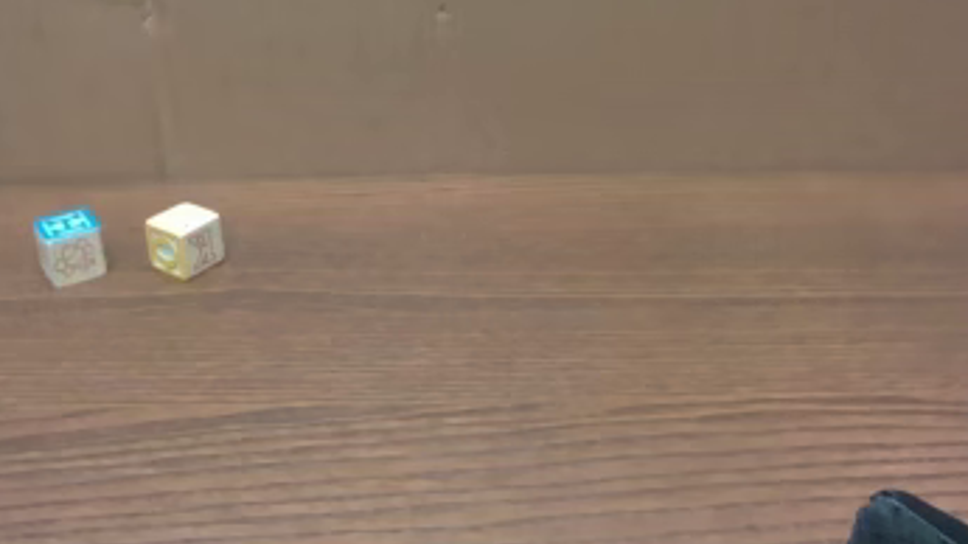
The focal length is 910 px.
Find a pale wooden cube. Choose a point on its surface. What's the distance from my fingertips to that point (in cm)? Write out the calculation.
Where the fingertips would meet: pixel (410, 535), depth ≈ 9.5 cm
Pale wooden cube: pixel (186, 248), depth ≈ 50.5 cm
Ahead = object depth - fingertip depth = 50.5 - 9.5 = 41.0 cm
Right of the fingertips ≈ -12.5 cm
Down from the fingertips ≈ -0.9 cm
Distance = sqrt(ahead^2 + right^2 + down^2) = sqrt(41.0^2 + (-12.5)^2 + (-0.9)^2) = 42.9 cm
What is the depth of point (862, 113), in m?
0.616
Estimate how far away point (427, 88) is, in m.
0.612
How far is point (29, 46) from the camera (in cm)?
60.5
